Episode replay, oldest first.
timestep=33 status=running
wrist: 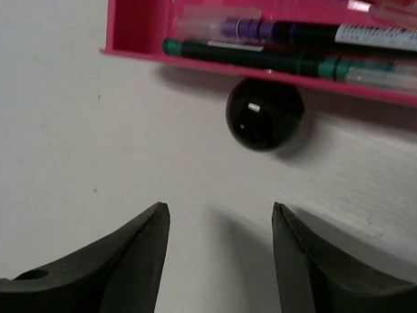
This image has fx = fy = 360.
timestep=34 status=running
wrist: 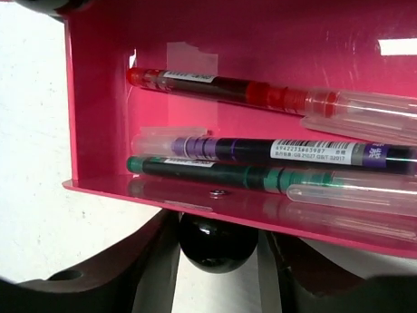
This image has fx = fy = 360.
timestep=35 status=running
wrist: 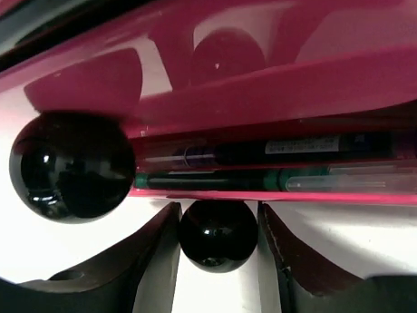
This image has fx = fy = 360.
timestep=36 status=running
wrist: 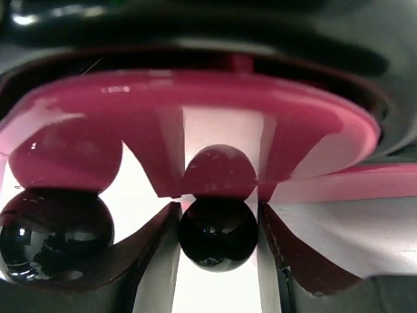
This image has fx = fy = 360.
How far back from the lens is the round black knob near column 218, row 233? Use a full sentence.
The round black knob near column 218, row 233 has a depth from the camera of 124 mm.

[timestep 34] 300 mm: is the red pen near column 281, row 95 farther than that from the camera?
no

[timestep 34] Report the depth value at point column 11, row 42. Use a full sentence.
The image puts point column 11, row 42 at a depth of 336 mm.

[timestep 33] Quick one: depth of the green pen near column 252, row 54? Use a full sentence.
The green pen near column 252, row 54 appears at a camera distance of 156 mm.

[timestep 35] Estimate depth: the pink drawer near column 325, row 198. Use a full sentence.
The depth of the pink drawer near column 325, row 198 is 95 mm.

